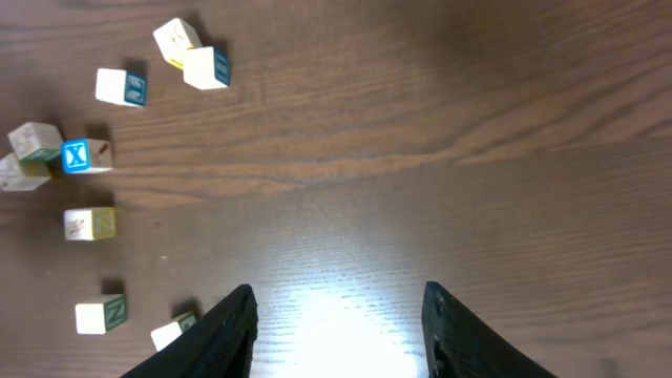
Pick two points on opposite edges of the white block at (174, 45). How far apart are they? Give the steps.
Physical size ≈ 3.7 cm
Edges: (161, 52), (197, 34)
Apparent size = √((197 − 161)² + (52 − 34)²) = 40 px
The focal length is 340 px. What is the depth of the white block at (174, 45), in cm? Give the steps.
Distance from the camera = focal length × physical size / apparent size = 340 × 3.7 / 40 = 31.4 cm
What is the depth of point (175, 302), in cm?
35.1
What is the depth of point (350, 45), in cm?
31.3
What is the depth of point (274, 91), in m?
0.327
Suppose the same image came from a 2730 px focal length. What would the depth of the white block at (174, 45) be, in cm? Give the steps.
Distance from the camera = focal length × physical size / apparent size = 2730 × 3.7 / 40 = 252.5 cm
